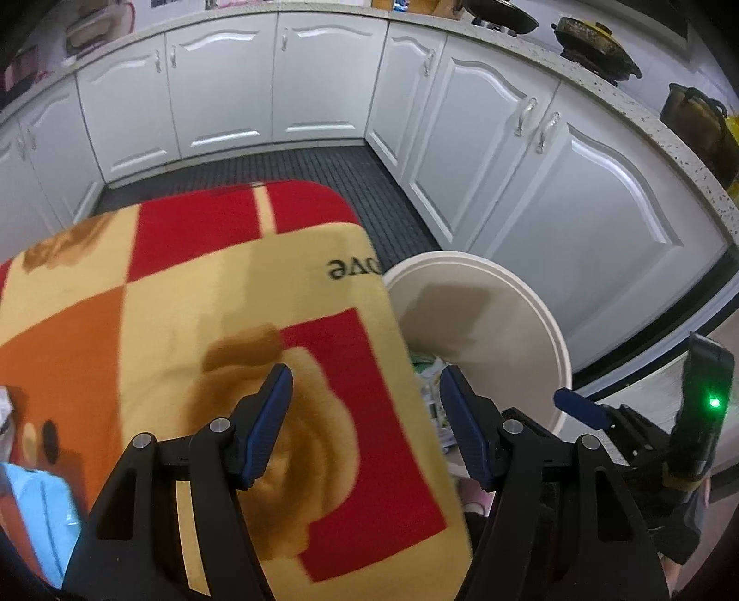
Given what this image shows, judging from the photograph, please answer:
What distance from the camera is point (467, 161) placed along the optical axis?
69.4 centimetres

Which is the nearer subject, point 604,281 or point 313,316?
point 313,316

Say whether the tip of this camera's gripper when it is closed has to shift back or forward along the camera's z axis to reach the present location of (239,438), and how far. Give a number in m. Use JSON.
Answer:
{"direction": "back", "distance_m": 0.059}

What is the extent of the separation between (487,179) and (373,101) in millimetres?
837

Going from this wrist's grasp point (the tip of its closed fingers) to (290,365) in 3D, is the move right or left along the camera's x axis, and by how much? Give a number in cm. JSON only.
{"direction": "left", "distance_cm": 4.6}

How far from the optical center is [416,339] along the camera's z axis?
1.540 feet

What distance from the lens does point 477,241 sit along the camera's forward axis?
74.7cm

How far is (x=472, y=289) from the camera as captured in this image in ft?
1.22

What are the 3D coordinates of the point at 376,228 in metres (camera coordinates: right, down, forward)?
(0.040, -0.266, 1.002)

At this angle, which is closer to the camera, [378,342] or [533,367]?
[378,342]

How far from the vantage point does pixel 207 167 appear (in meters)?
1.08

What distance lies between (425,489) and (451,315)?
1.002 ft

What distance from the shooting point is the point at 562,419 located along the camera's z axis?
24.1 centimetres

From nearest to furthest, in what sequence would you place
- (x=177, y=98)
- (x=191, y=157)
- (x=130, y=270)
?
(x=130, y=270), (x=177, y=98), (x=191, y=157)

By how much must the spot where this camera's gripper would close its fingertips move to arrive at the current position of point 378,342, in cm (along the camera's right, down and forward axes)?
(0.9, -0.8, 5.7)

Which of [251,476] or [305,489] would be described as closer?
[251,476]

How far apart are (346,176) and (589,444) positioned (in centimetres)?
126.0

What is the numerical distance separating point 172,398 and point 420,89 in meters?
1.06

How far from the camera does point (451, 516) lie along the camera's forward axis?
131 mm

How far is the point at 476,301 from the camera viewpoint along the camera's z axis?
384 mm

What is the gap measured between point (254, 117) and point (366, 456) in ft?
4.45

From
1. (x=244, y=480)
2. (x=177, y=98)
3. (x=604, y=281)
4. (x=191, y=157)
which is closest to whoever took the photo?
(x=244, y=480)

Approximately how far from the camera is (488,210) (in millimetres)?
674

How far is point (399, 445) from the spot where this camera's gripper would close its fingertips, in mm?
58

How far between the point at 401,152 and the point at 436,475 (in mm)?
1118

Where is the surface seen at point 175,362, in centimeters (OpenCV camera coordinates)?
(-12.3, 3.9, 15.2)

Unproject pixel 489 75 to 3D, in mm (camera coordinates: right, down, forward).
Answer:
(312, -572, 496)
